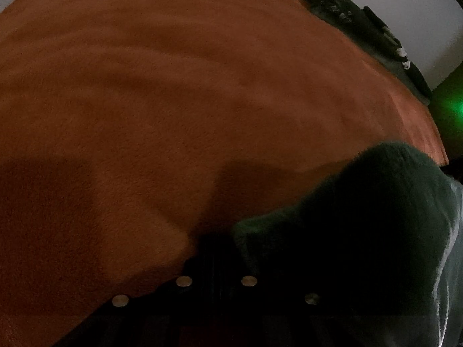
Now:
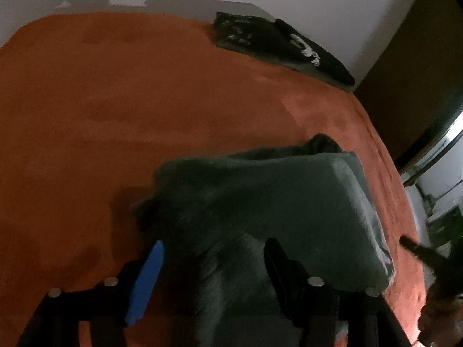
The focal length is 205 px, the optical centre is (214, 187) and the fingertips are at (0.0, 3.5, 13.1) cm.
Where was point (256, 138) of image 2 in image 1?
[380, 138]
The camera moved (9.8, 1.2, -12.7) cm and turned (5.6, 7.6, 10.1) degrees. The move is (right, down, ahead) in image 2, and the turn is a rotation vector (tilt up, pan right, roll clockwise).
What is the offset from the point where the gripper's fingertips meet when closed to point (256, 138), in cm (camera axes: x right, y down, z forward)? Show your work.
Match in image 1: (380, 138)
Lens distortion: too large to triangulate
Estimated depth ~ 34.7 cm
Right of the camera ~ 7.3 cm
Down from the camera ~ -8.7 cm
From the fingertips = (right, down, depth) - fingertips = (7.3, -8.7, 34.7) - (0.0, 3.5, 13.1) = (7.3, -12.2, 21.6) cm
If I closed now, would that point be between the fingertips? no
